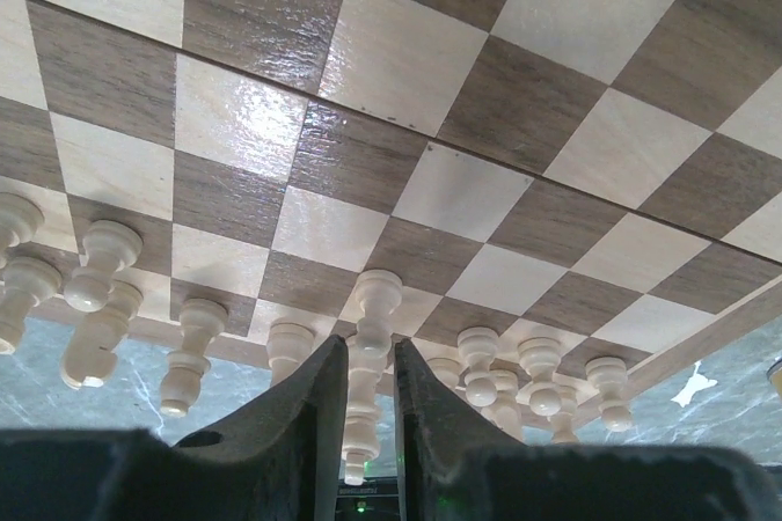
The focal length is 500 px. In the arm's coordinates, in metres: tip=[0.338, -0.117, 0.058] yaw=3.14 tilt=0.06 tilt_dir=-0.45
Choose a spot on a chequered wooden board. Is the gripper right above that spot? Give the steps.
Chequered wooden board: pixel (480, 197)
Spot straight below the gripper: (377, 276)
Error right in the image ≈ 0.029 m
Error up in the image ≈ 0.035 m
Image right, in the arm's axes = (cos(yaw), sin(yaw)) = (cos(3.14), sin(3.14)) = (-1.000, 0.002)
Image up, in the arm's axes = (-sin(yaw), cos(yaw)) = (-0.002, -1.000)
Move = error right * image right + error up * image up = 0.029 * (-1.000, 0.002) + 0.035 * (-0.002, -1.000) = (-0.029, -0.035) m
New position = tip + move = (0.338, -0.117) + (-0.029, -0.035) = (0.309, -0.152) m
Length of the move = sqrt((-0.029)^2 + (-0.035)^2) = 0.045 m
Lined up (within 0.02 m)? 0.045 >= 0.02, so no
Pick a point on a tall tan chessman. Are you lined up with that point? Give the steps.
Tall tan chessman: pixel (362, 400)
Spot straight below the gripper: (377, 276)
Error right in the image ≈ -0.005 m
Error up in the image ≈ -0.043 m
Image right, in the arm's axes = (cos(yaw), sin(yaw)) = (cos(3.14), sin(3.14)) = (-1.000, 0.002)
Image up, in the arm's axes = (-sin(yaw), cos(yaw)) = (-0.002, -1.000)
Move = error right * image right + error up * image up = -0.005 * (-1.000, 0.002) + (-0.043) * (-0.002, -1.000) = (0.005, 0.043) m
New position = tip + move = (0.338, -0.117) + (0.005, 0.043) = (0.343, -0.074) m
Length of the move = sqrt(0.005^2 + 0.043^2) = 0.043 m
Lined up (within 0.02 m)? 0.043 >= 0.02, so no
